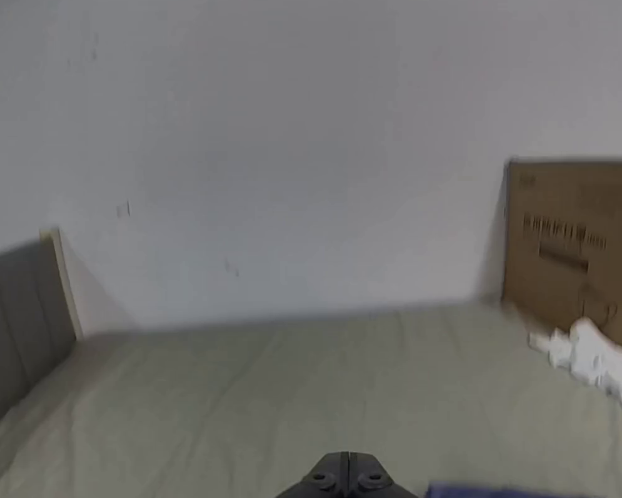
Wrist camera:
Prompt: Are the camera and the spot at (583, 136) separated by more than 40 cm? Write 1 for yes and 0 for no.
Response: 1

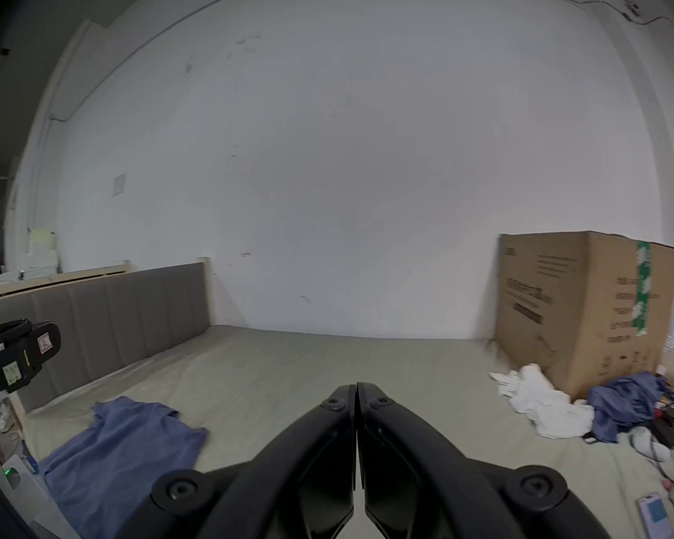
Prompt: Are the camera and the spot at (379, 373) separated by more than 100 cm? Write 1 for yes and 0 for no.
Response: 0

